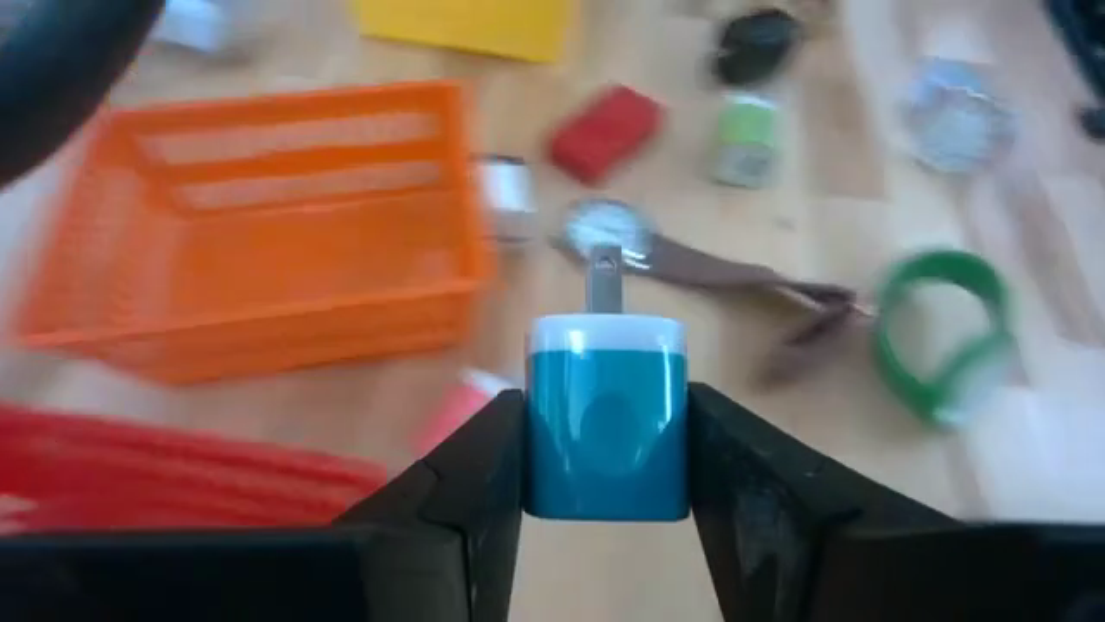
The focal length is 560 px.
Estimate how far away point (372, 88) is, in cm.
23.2
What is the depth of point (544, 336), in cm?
9.4
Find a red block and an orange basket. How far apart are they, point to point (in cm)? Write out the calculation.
Red block: pixel (608, 132), depth: about 28.8 cm
Orange basket: pixel (266, 242), depth: about 25.9 cm
Difference across the image: about 17.3 cm
Depth difference = 28.8 - 25.9 = 2.9 cm
Straight-line distance = sqrt(difference across the image^2 + depth difference^2) = sqrt(17.3^2 + 2.9^2) = 17.5 cm
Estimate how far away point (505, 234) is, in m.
0.252
